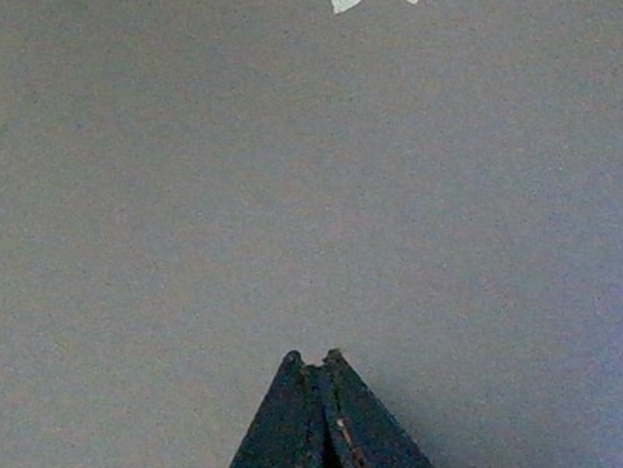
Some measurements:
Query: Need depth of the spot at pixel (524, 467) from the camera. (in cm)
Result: about 11 centimeters
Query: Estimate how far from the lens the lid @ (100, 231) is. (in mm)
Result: about 141 millimeters
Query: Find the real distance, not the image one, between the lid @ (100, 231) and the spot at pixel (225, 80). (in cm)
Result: about 4 centimeters
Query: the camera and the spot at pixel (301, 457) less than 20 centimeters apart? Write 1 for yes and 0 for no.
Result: 1
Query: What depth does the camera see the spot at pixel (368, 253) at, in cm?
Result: about 12 centimeters
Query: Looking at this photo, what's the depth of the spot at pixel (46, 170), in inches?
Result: about 6 inches
